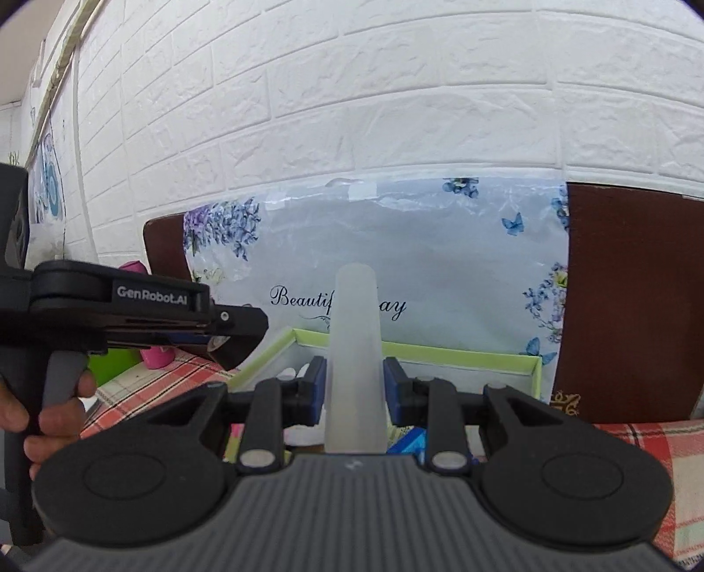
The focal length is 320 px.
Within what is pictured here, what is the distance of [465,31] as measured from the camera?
0.220 meters

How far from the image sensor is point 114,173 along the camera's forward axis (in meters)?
0.542

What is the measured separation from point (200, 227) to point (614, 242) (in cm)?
48.6

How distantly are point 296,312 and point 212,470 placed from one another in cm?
34.1

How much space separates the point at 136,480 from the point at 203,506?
0.015 m

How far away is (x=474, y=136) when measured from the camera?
0.848ft

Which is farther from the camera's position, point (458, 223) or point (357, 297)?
point (458, 223)

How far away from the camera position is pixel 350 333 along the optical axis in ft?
0.478

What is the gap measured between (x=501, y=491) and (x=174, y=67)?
588 millimetres

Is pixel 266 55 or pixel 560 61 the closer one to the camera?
pixel 560 61

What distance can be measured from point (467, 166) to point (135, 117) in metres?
0.581

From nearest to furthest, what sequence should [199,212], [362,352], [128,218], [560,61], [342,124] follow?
[362,352]
[560,61]
[342,124]
[199,212]
[128,218]

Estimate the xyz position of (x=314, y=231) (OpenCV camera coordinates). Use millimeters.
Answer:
(-40, -55, 338)

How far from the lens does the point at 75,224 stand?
2.452 feet

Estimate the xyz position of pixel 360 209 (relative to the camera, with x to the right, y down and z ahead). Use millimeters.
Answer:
(7, -71, 307)

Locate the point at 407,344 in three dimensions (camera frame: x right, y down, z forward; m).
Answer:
(0.054, 0.060, 0.318)

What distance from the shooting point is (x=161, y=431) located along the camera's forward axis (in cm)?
5.8

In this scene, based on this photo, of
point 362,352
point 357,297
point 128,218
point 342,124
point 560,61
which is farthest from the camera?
point 128,218

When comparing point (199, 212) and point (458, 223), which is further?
point (199, 212)

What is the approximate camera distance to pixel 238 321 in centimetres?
17.1

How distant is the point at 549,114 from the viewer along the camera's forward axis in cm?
21.9

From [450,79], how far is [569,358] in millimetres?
285

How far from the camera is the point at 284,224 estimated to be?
0.352 meters
